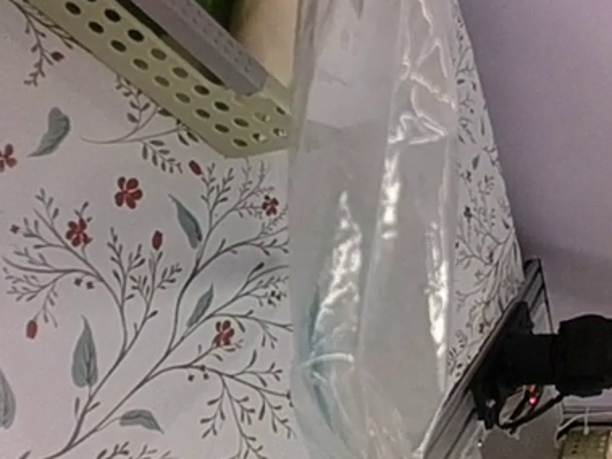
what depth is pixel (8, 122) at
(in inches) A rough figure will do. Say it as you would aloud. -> Nine inches.
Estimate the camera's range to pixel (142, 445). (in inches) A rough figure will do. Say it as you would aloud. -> Ten inches.
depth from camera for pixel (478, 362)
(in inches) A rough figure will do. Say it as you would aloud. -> Twenty-two inches.
